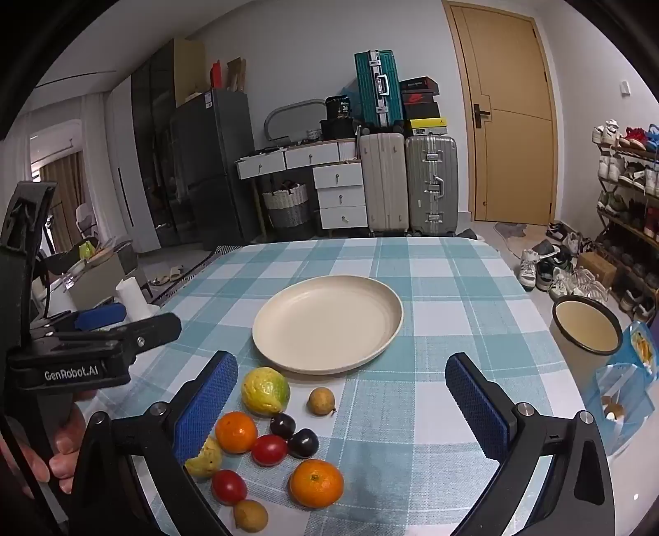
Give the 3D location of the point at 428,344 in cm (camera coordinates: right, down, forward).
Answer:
(10.9, 7.4, 30.0)

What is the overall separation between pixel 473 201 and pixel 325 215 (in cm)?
146.3

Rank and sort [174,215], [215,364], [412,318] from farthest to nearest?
1. [174,215]
2. [412,318]
3. [215,364]

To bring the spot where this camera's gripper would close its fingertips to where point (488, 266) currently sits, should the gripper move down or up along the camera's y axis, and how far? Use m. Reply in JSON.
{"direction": "up", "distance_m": 0.075}

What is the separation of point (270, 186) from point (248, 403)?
2.312 m

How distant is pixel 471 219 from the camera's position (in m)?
2.266

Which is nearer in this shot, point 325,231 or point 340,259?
point 340,259

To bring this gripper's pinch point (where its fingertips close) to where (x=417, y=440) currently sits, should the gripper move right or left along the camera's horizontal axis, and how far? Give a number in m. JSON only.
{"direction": "right", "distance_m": 0.068}

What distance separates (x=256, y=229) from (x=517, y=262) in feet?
7.707

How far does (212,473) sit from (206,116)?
100.54 inches

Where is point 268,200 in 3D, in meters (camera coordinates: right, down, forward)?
(-0.629, -0.732, 2.034)

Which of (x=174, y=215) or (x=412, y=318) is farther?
(x=174, y=215)

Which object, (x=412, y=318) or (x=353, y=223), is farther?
(x=353, y=223)

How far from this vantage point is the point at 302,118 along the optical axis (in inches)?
81.90

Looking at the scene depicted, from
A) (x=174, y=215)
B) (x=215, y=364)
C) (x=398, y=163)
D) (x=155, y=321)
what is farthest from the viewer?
(x=174, y=215)

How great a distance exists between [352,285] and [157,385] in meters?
0.343

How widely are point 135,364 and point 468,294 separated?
1.861 feet

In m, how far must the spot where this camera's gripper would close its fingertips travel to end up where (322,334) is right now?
0.211

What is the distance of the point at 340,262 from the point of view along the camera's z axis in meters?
0.534

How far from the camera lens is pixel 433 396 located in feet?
0.766

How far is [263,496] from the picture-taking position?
0.154 meters

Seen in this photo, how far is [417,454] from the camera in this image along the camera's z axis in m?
0.181

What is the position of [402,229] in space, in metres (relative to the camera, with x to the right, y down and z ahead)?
(0.501, -0.459, 2.014)

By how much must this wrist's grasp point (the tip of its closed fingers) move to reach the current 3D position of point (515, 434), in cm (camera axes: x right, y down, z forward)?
(5.2, 0.9, -7.6)

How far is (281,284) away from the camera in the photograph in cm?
47.9

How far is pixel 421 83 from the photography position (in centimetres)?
152.2

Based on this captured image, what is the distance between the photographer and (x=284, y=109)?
2064mm
